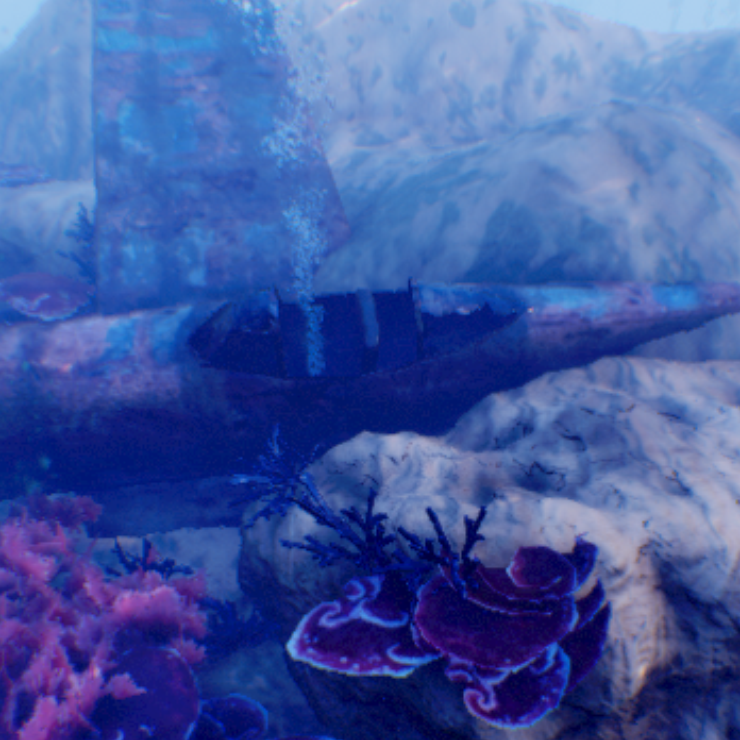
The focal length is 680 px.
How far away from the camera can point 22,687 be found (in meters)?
4.18

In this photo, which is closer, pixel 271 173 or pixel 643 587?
pixel 643 587

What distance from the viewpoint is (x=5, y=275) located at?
30.8 ft

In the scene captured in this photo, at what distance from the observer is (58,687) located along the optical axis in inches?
160

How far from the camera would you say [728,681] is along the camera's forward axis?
3.32 metres

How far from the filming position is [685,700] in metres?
3.38

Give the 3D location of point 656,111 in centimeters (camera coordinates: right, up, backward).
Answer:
(278, 243, -679)

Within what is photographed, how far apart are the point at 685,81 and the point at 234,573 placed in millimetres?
8788

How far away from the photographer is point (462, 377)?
5.53 m

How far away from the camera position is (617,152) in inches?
248

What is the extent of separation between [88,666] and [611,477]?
3590 mm

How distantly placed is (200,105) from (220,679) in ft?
20.3

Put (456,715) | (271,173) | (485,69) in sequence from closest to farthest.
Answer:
(456,715), (271,173), (485,69)

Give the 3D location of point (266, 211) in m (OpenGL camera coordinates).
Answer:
(-1.05, 1.60, -7.68)

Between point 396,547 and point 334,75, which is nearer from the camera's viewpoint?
point 396,547

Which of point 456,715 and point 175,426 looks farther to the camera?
point 175,426

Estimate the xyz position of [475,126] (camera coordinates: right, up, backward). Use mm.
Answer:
(1517, 3290, -10000)

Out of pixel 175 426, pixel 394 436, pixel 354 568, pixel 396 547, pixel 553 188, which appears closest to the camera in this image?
pixel 396 547

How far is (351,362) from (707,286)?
9.96 ft

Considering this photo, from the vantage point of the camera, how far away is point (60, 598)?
5.03 m

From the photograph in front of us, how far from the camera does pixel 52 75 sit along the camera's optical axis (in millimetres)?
11694

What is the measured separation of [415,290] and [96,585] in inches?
126

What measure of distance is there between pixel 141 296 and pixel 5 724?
4281 mm
